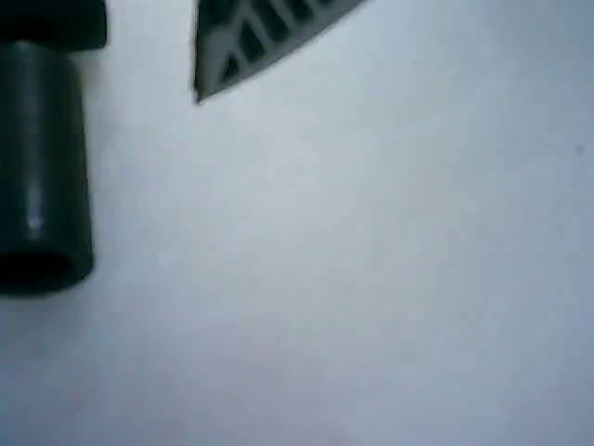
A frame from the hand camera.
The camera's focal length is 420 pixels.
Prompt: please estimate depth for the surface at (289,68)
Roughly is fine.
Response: 6 inches

